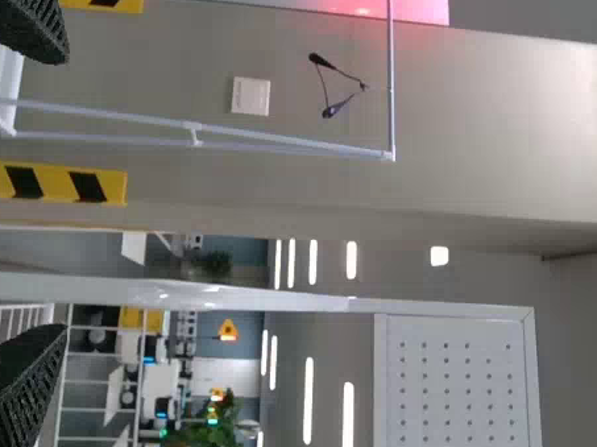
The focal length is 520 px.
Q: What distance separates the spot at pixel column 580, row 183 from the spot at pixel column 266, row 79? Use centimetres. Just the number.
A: 111.3
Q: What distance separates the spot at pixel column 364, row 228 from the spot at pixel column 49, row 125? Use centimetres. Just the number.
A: 115.5
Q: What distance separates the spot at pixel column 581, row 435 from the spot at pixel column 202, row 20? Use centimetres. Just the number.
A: 225.2
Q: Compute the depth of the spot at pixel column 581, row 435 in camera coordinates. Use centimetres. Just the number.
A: 226.6
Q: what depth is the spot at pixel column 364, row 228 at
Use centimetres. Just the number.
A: 199.2
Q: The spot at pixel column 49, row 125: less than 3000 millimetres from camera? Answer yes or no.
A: yes
